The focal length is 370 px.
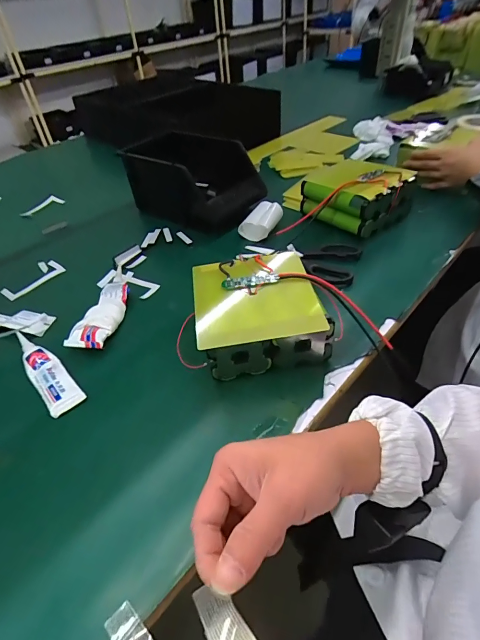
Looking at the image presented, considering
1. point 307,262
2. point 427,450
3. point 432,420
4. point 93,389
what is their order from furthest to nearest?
point 307,262 > point 93,389 > point 432,420 > point 427,450

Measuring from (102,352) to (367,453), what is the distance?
0.329 metres

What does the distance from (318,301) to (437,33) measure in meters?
1.641

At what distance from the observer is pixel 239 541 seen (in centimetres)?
21.3

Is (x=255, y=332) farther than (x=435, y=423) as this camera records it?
Yes

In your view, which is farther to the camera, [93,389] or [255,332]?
[93,389]

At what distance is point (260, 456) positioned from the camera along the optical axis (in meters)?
0.246

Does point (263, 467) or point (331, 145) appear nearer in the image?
point (263, 467)

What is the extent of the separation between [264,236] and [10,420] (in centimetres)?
44.0

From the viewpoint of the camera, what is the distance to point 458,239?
0.621 meters

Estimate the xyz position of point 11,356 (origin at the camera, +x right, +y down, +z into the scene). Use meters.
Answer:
(-0.288, 0.046, 0.465)

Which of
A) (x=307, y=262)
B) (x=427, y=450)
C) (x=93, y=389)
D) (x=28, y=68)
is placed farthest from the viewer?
(x=28, y=68)

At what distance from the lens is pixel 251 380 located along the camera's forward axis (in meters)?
0.416

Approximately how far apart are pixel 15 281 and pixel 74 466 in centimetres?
37.6

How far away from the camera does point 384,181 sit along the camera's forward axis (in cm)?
59.9

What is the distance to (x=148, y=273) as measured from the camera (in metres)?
0.589

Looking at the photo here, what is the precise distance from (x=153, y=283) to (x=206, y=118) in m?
0.855

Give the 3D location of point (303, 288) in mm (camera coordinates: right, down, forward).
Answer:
(72, -36, 422)

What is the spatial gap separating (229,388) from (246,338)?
2.85 inches

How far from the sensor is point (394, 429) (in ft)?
0.914

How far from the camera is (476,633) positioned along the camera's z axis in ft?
0.805

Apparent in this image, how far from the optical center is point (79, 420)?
1.301 feet

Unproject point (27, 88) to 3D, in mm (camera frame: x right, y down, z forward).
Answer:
(-1262, -1379, 2198)
